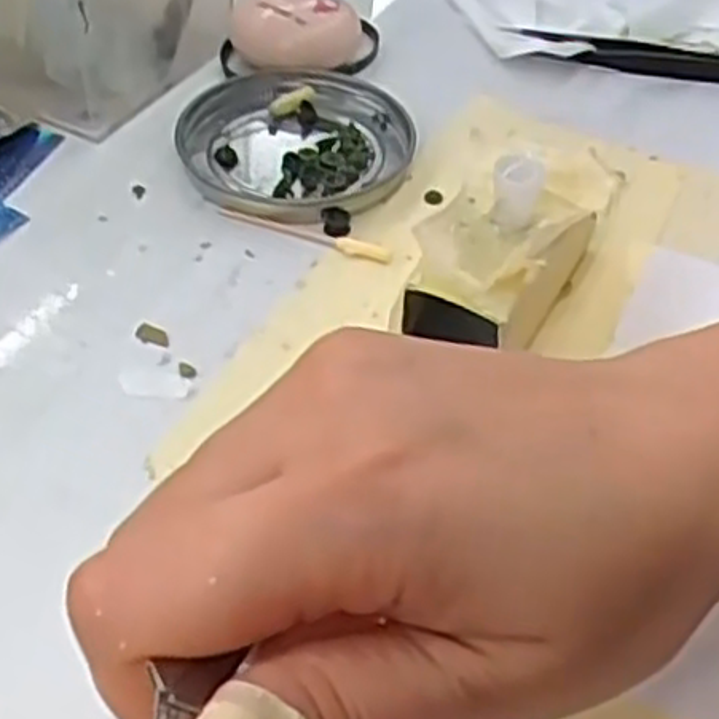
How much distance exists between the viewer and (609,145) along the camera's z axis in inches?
14.98

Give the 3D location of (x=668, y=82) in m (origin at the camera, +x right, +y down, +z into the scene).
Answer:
(0.124, -0.111, 0.420)

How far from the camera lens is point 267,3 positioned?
0.40 m

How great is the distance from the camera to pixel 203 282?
1.077ft

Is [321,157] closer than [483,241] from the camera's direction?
No

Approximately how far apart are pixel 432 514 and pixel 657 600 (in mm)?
48

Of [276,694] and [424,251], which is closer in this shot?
[276,694]

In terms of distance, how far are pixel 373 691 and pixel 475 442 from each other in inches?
1.59

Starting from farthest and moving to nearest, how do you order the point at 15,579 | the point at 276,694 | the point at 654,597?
the point at 15,579 > the point at 654,597 > the point at 276,694

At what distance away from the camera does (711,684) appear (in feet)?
0.78

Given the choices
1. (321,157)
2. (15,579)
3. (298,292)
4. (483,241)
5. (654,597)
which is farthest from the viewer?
(321,157)

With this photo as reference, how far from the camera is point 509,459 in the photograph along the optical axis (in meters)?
0.17

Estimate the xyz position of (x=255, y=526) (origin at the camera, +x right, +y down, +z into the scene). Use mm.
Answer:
(-15, 24, 161)

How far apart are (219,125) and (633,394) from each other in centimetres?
23.4

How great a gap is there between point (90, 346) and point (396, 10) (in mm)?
218

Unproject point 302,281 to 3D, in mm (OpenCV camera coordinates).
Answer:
(-17, -24, 329)

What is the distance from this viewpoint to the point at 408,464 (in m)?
0.16

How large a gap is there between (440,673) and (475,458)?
33 millimetres

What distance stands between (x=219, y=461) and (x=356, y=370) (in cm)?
2.7

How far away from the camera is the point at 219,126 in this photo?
0.39 metres

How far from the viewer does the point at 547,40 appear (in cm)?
42.5

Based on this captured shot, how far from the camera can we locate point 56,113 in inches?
15.05

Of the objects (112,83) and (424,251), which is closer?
(424,251)
